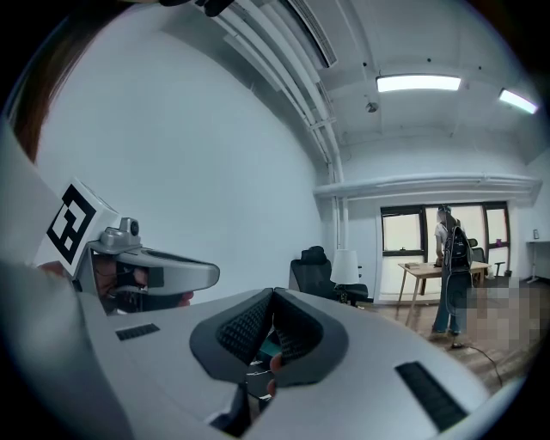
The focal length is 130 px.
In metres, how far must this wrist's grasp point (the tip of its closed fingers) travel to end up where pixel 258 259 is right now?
0.982

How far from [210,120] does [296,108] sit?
1.202 m

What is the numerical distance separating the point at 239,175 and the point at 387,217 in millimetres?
2789

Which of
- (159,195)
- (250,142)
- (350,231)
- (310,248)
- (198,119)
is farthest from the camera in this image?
(350,231)

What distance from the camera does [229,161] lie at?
0.849 metres

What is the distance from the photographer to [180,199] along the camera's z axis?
58.0cm

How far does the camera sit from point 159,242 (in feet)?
1.586

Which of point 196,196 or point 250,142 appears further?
point 250,142

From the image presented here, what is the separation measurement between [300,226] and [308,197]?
63.1cm

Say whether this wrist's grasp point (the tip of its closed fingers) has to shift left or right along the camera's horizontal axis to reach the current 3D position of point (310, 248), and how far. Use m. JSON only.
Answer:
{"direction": "right", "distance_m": 0.564}

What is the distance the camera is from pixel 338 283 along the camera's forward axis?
0.595 m

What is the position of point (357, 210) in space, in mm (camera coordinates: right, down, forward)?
(1645, -220, 2333)

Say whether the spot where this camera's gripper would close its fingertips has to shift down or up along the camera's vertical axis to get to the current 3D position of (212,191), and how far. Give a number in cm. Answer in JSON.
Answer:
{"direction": "up", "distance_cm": 23.8}

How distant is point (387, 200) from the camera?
2052 millimetres

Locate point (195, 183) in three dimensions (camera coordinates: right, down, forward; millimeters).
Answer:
(-459, -214, 649)

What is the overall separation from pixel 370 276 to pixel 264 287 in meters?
2.162

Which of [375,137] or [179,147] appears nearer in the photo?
[179,147]

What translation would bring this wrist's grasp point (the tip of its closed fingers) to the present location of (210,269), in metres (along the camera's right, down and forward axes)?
(-0.069, 0.004, 0.030)

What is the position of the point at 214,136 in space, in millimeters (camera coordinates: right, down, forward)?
(-420, -578, 735)

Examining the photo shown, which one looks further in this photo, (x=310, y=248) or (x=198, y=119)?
(x=310, y=248)

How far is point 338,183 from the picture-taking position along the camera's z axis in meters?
2.042

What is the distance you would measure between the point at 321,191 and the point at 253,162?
154.2 cm

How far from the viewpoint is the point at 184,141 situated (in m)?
0.577

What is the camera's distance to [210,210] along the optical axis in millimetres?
730

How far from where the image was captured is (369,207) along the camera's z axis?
7.294 ft

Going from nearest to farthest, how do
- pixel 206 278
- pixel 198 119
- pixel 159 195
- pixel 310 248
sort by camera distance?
pixel 206 278 → pixel 159 195 → pixel 198 119 → pixel 310 248

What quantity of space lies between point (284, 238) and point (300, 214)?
52.2 centimetres
